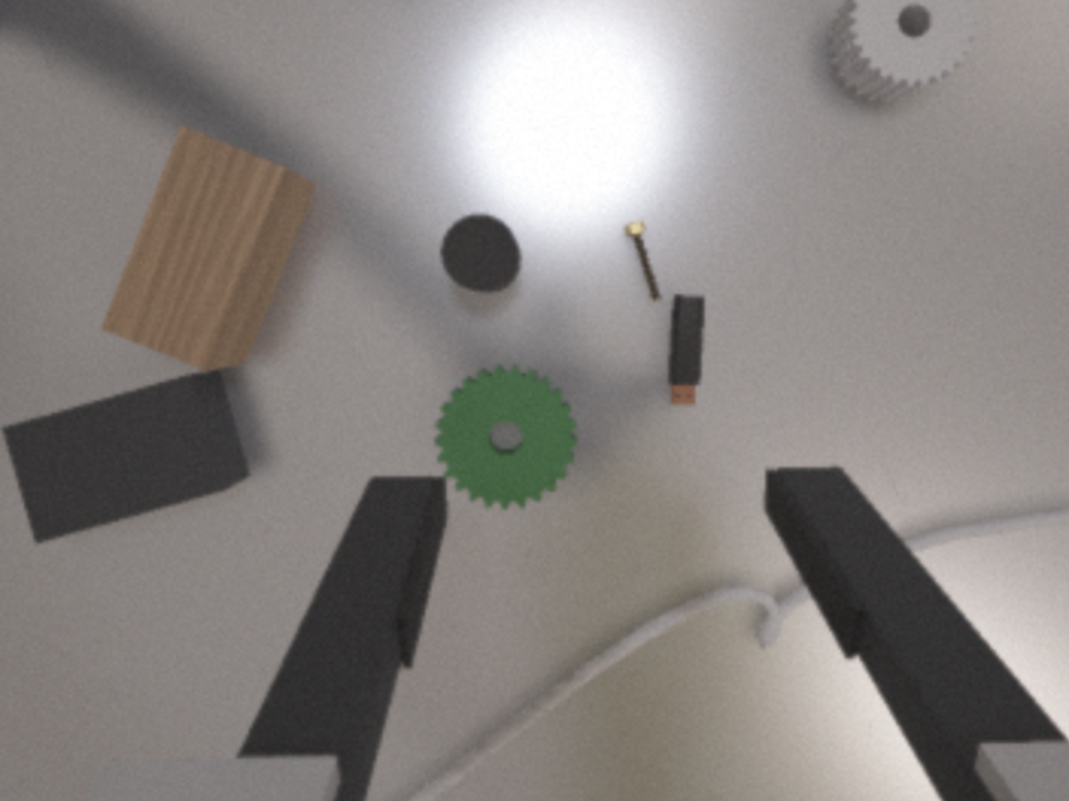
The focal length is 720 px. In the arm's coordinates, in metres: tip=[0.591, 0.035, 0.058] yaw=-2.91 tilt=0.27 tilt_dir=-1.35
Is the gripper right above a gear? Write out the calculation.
Gear: at (493, 462)
Spot straight below the gripper: (580, 413)
Error right in the image ~ -0.030 m
Error up in the image ~ -0.013 m
Image right, in the arm's axes = (cos(yaw), sin(yaw)) = (cos(-2.91), sin(-2.91)) = (-0.973, -0.230)
Image up, in the arm's axes = (-sin(yaw), cos(yaw)) = (0.230, -0.973)
Move = error right * image right + error up * image up = -0.030 * (-0.973, -0.230) + (-0.013) * (0.230, -0.973) = (0.026, 0.020) m
Target = tip + move = (0.591, 0.035) + (0.026, 0.020) = (0.617, 0.055) m
Length of the move = sqrt(0.026**2 + 0.020**2) = 0.033 m
Lined up (within 0.02 m)? 0.033 >= 0.02, so no
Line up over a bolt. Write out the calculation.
Bolt: at (645, 262)
Spot straight below the gripper: (580, 413)
Error right in the image ~ 0.024 m
Error up in the image ~ 0.052 m
Image right, in the arm's axes = (cos(yaw), sin(yaw)) = (cos(-2.91), sin(-2.91)) = (-0.973, -0.230)
Image up, in the arm's axes = (-sin(yaw), cos(yaw)) = (0.230, -0.973)
Move = error right * image right + error up * image up = 0.024 * (-0.973, -0.230) + 0.052 * (0.230, -0.973) = (-0.011, -0.056) m
Target = tip + move = (0.591, 0.035) + (-0.011, -0.056) = (0.580, -0.021) m
Length of the move = sqrt((-0.011)**2 + (-0.056)**2) = 0.057 m
Lined up before the move (within 0.02 m)? 0.057 >= 0.02, so no
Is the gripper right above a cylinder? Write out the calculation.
Cylinder: at (481, 253)
Spot straight below the gripper: (580, 413)
Error right in the image ~ -0.030 m
Error up in the image ~ 0.054 m
Image right, in the arm's axes = (cos(yaw), sin(yaw)) = (cos(-2.91), sin(-2.91)) = (-0.973, -0.230)
Image up, in the arm's axes = (-sin(yaw), cos(yaw)) = (0.230, -0.973)
Move = error right * image right + error up * image up = -0.030 * (-0.973, -0.230) + 0.054 * (0.230, -0.973) = (0.042, -0.046) m
Target = tip + move = (0.591, 0.035) + (0.042, -0.046) = (0.633, -0.011) m
Length of the move = sqrt(0.042**2 + (-0.046)**2) = 0.062 m
Lined up (within 0.02 m)? 0.062 >= 0.02, so no
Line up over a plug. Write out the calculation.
Plug: at (684, 347)
Spot straight below the gripper: (580, 413)
Error right in the image ~ 0.035 m
Error up in the image ~ 0.023 m
Image right, in the arm's axes = (cos(yaw), sin(yaw)) = (cos(-2.91), sin(-2.91)) = (-0.973, -0.230)
Image up, in the arm's axes = (-sin(yaw), cos(yaw)) = (0.230, -0.973)
Move = error right * image right + error up * image up = 0.035 * (-0.973, -0.230) + 0.023 * (0.230, -0.973) = (-0.029, -0.030) m
Target = tip + move = (0.591, 0.035) + (-0.029, -0.030) = (0.562, 0.005) m
Length of the move = sqrt((-0.029)**2 + (-0.030)**2) = 0.042 m
Lined up before the move (within 0.02 m)? 0.042 >= 0.02, so no
